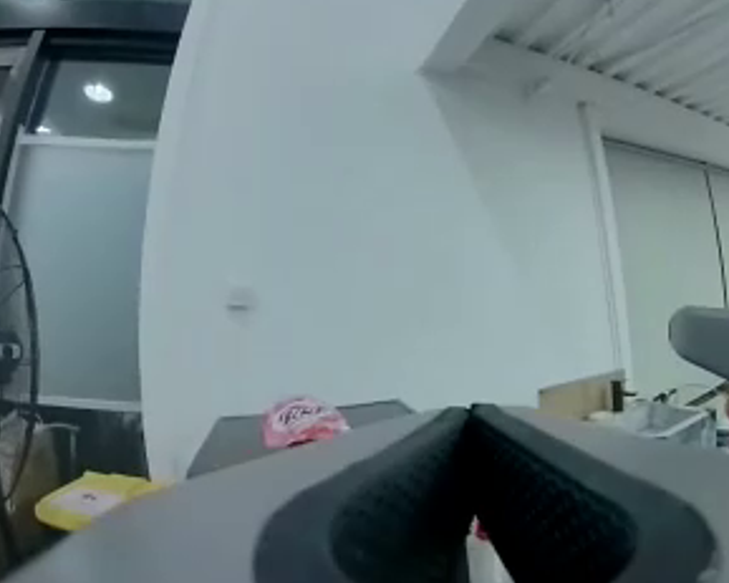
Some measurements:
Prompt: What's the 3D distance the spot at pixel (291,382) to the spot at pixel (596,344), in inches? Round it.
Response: 61

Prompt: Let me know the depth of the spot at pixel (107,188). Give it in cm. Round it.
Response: 171

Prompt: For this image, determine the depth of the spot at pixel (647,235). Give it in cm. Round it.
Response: 217

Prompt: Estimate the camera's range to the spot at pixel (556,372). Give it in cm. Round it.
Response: 177

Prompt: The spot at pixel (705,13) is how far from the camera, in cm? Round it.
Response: 112

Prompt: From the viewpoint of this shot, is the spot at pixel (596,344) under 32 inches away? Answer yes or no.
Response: No.

